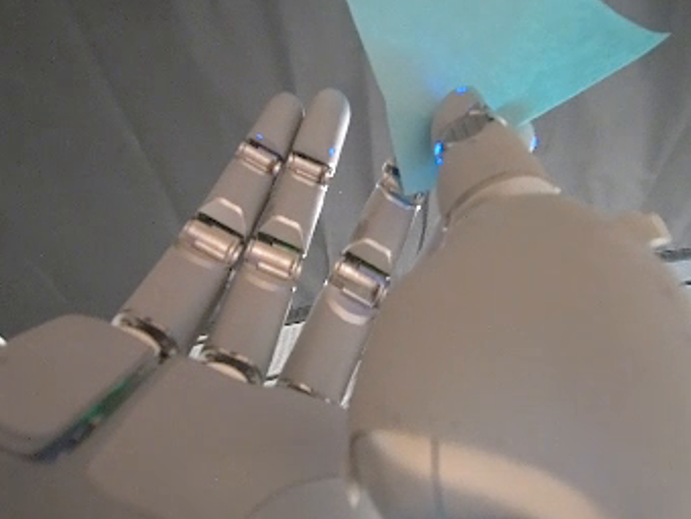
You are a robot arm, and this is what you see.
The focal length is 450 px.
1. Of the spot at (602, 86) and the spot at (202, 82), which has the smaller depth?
In the comparison between the spot at (602, 86) and the spot at (202, 82), the closer to the camera is the spot at (202, 82).
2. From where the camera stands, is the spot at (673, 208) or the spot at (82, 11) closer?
In this photo, of the spot at (673, 208) and the spot at (82, 11), the one closer to the camera is the spot at (82, 11).
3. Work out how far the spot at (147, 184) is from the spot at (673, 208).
Between the spot at (147, 184) and the spot at (673, 208), the distance is 85.1 cm.
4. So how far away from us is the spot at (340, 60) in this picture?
The spot at (340, 60) is at a depth of 53.2 cm.
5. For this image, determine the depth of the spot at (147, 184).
The depth at the spot at (147, 184) is 60.0 cm.
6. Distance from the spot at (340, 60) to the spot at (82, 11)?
The real-world distance between the spot at (82, 11) and the spot at (340, 60) is approximately 27.0 cm.
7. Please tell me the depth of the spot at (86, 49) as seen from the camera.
From the lens, the spot at (86, 49) is about 47.6 cm away.
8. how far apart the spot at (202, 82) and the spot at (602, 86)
In the real scene, the spot at (202, 82) and the spot at (602, 86) are separated by 50.7 cm, point to point.
